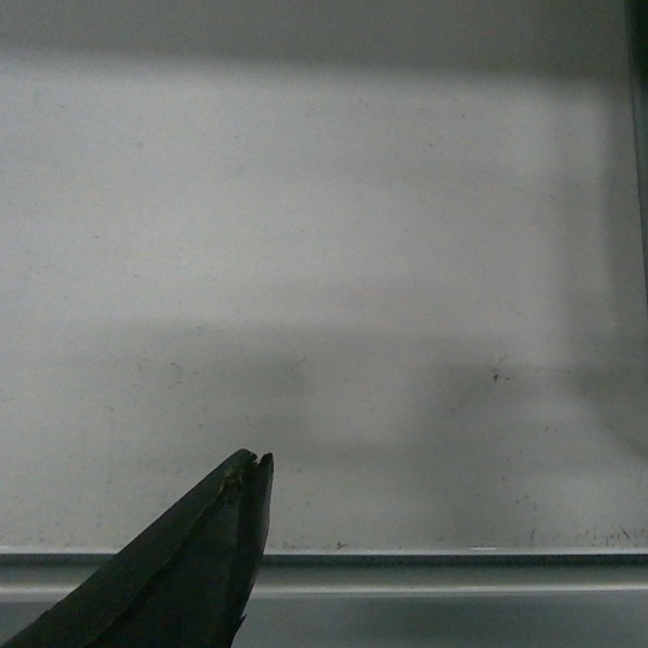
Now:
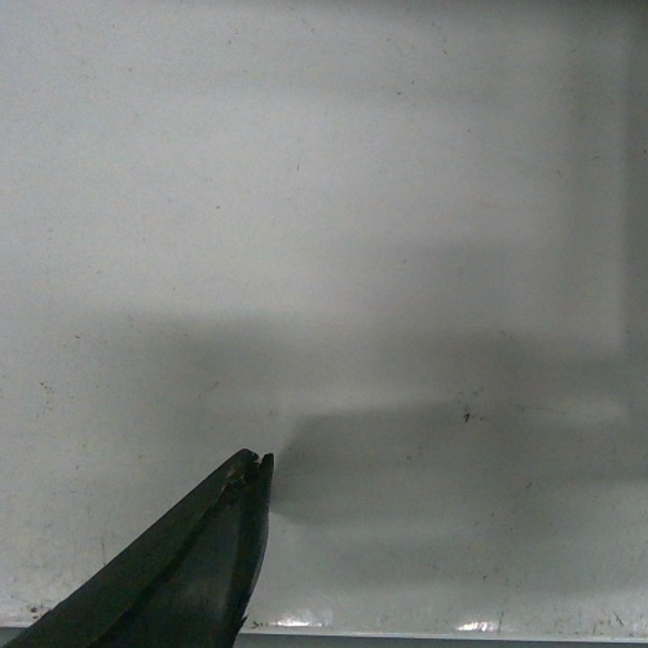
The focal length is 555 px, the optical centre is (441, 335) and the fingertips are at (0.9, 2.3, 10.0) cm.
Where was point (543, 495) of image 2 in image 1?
[558, 436]
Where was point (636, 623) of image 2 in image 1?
[639, 536]
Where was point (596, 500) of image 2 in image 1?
[600, 438]
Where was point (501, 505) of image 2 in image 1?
[526, 445]
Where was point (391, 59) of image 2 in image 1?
[425, 122]
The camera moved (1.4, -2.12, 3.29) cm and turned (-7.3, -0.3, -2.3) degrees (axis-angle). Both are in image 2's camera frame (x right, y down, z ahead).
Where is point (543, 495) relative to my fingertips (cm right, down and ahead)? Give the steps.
Match in image 1: (558, 436)
Lens distortion: small
With the camera's turn undone = (558, 436) rotated by (7.3, 0.3, 2.3) degrees = (557, 369)
Disparity in y = 369 - 495 = -126 px
Pixels from centre = 369 - 335 = 34 px
Depth = (focal length * move down - pixels from centre * move ahead) / disparity = (555 * (-2.12) - 34 * 3.29) / (-126) = (-1176.6 - 111.86) / (-126) = -1288.46 / (-126) = 10.2 cm
Right of the camera = (x - centre x) * depth / focal length = (543 - 441) * 10.2 / 555 = 1.9 cm
Down from the camera = (y - centre y) * depth / focal length = (495 - 335) * 10.2 / 555 = 2.9 cm
Offset = (right, down, depth) - fingertips = (1.9, 2.9, 10.2) - (0.9, 2.3, 10.0) = (1.0, 0.6, 0.2) cm
Between the fingers? yes
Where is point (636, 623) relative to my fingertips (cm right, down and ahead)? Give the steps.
Match in image 1: (639, 536)
Lens distortion: small
With the camera's turn undone = (639, 536) rotated by (7.3, 0.3, 2.3) degrees = (628, 467)
Disparity in y = 467 - 623 = -156 px
Pixels from centre = 467 - 335 = 132 px
Depth = (focal length * move down - pixels from centre * move ahead) / disparity = (555 * (-2.12) - 132 * 3.29) / (-156) = (-1176.6 - 434.28) / (-156) = -1610.88 / (-156) = 10.3 cm
Right of the camera = (x - centre x) * depth / focal length = (636 - 441) * 10.3 / 555 = 3.6 cm
Down from the camera = (y - centre y) * depth / focal length = (623 - 335) * 10.3 / 555 = 5.3 cm
Offset = (right, down, depth) - fingertips = (3.6, 5.3, 10.3) - (0.9, 2.3, 10.0) = (2.7, 3.0, 0.3) cm
Between the fingers? no
